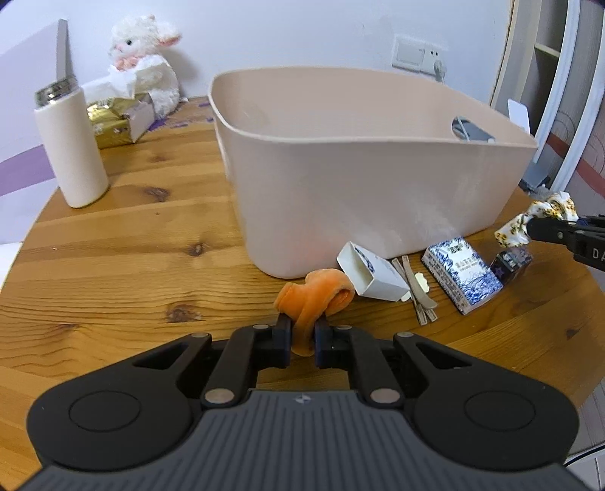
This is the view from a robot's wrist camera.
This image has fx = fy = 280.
From the viewpoint of this photo, the spot at <300, 359> is 170 millimeters away.
The z-distance from the camera to the spot at <195, 345> is 85 millimeters.
The spot at <73, 287> is more remote from the camera than the spot at <289, 483> by 153 millimeters.
In this image, the depth of the spot at <115, 105> is roughly 350 millimeters.
Comparing the spot at <106, 270> and the spot at <311, 291>, the more distant object is the spot at <106, 270>.
